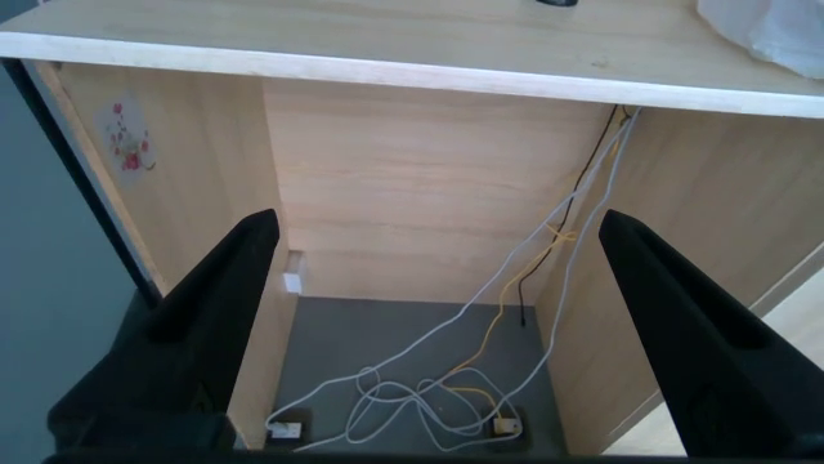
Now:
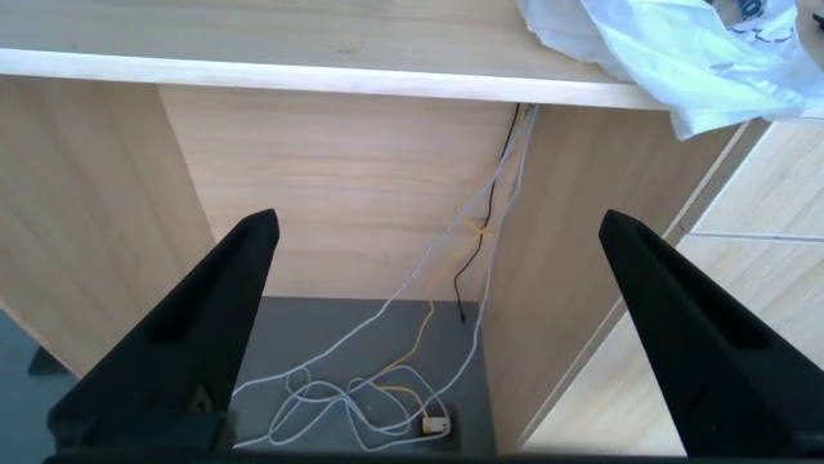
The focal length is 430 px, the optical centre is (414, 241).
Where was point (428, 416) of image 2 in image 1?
[500, 418]
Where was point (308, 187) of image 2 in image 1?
[392, 190]
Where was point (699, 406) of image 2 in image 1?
on the gripper
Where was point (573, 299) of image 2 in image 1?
hidden
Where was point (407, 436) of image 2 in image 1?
[479, 436]
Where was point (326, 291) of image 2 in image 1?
[388, 294]
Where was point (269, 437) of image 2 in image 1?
[346, 436]
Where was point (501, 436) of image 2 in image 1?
[574, 438]
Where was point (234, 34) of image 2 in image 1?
[504, 45]
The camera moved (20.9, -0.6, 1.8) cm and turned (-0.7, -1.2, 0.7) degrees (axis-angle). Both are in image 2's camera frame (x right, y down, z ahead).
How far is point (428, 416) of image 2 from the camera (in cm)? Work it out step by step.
Same point in image 1: (500, 418)
Lens distortion: small
Corrected for the turn = (500, 418) rotated by (0.7, 1.2, -0.7) degrees = (511, 412)
Parallax in x = 511 - 428 = 83 px
Pixels from centre = 511 - 414 = 97 px
Depth = (focal length * move right - pixels from centre * move ahead) / parallax = (430 * 20.9 - 97 * 1.8) / 83 = (8987 - 174.6) / 83 = 8812.4 / 83 = 106.2 cm
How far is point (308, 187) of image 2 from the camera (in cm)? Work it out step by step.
Same point in image 1: (392, 190)
Lens distortion: small
Corrected for the turn = (392, 190) rotated by (0.7, 1.2, -0.7) degrees = (400, 185)
Parallax in x = 400 - 308 = 92 px
Pixels from centre = 400 - 414 = -14 px
Depth = (focal length * move right - pixels from centre * move ahead) / parallax = (430 * 20.9 - (-14) * 1.8) / 92 = (8987 - (-25.2)) / 92 = 9012.2 / 92 = 98.0 cm
